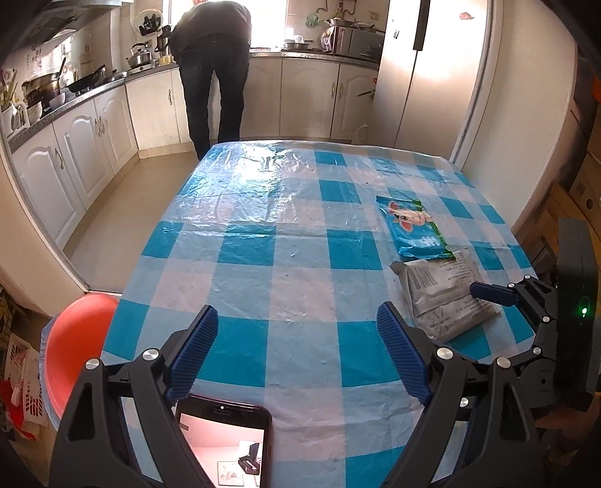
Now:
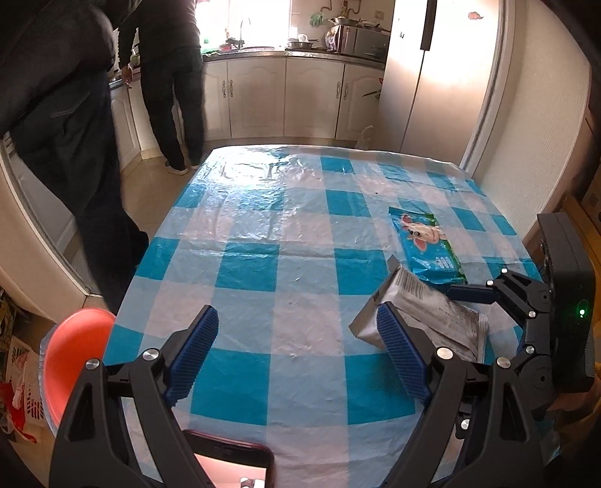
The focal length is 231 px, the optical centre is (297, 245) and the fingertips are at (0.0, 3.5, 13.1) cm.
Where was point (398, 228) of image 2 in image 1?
[385, 213]
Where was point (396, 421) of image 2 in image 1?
[389, 385]
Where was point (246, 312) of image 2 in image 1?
[246, 283]
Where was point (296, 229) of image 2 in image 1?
[291, 212]
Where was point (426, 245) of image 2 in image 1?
[412, 227]
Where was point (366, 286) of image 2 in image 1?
[356, 261]
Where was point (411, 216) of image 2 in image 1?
[398, 203]
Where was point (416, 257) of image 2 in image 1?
[402, 237]
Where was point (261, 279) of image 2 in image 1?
[260, 255]
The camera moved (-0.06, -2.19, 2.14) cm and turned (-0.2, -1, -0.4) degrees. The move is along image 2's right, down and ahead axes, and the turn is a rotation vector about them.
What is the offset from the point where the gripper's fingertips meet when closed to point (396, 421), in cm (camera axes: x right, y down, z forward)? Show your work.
In image 1: (389, 385)
Lens distortion: too large to triangulate
Depth ≈ 12.0 cm
Right of the camera ≈ 7.3 cm
Down from the camera ≈ 12.9 cm
Offset = (right, down, depth) − fingertips = (7.3, 12.9, 12.0) − (0.0, 3.5, 13.1) = (7.3, 9.4, -1.1) cm
Is that point where the fingertips would close? no
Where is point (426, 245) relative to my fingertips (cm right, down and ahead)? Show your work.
In image 1: (412, 227)
Lens distortion: too large to triangulate
Depth ≈ 23.3 cm
Right of the camera ≈ 14.7 cm
Down from the camera ≈ 0.1 cm
Offset = (right, down, depth) − fingertips = (14.7, 0.1, 23.3) − (0.0, 3.5, 13.1) = (14.7, -3.4, 10.2) cm
Is that point where the fingertips would close? no
